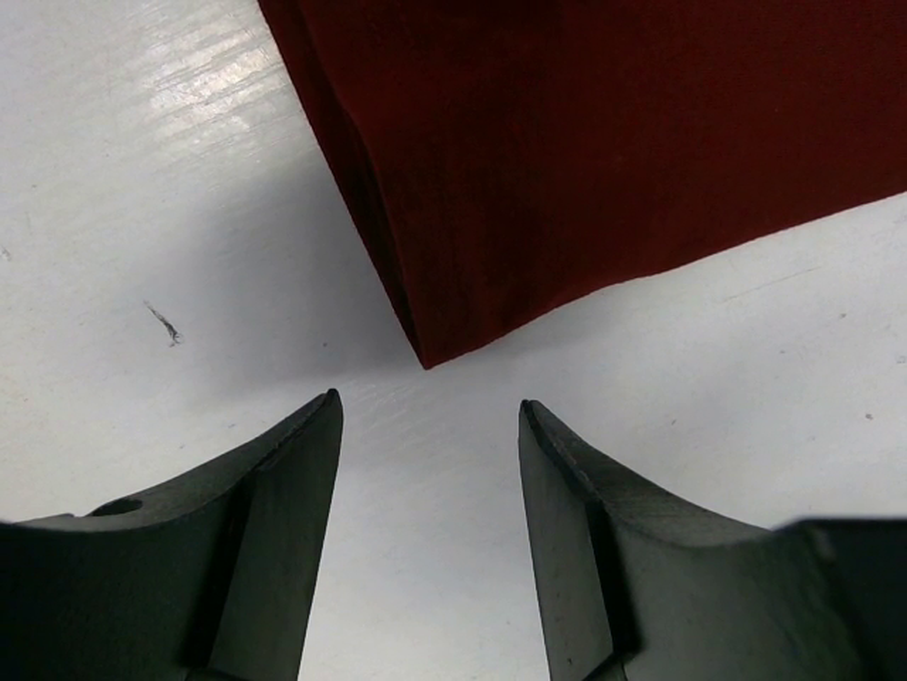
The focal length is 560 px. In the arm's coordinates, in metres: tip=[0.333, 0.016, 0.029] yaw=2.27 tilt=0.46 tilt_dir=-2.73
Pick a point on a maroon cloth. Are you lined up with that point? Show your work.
Maroon cloth: pixel (530, 155)
Where the gripper would land: (422, 372)
Offset right in the picture ≈ 0.026 m
Offset up in the picture ≈ 0.064 m
Picture right, in the arm's axes = (cos(yaw), sin(yaw)) = (cos(2.27), sin(2.27)) = (-0.644, 0.765)
Picture up, in the arm's axes = (-sin(yaw), cos(yaw)) = (-0.765, -0.644)
Move = offset right × picture right + offset up × picture up = 0.026 × (-0.644, 0.765) + 0.064 × (-0.765, -0.644) = (-0.066, -0.021) m
Target = tip + move = (0.333, 0.016) + (-0.066, -0.021) = (0.267, -0.005) m
Length of the move = √((-0.066)² + (-0.021)²) = 0.069 m
Lined up (within 0.02 m)? 0.069 ≥ 0.02, so no
